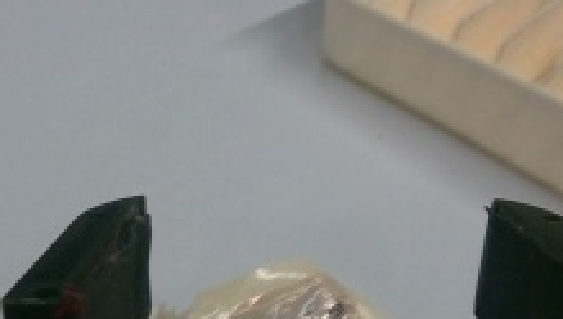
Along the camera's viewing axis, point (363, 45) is 31 centimetres out.
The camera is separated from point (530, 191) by 28 centimetres.
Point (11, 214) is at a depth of 23 centimetres.
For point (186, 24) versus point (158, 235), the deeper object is point (186, 24).
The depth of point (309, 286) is 21 centimetres.
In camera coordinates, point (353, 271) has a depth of 23 centimetres.
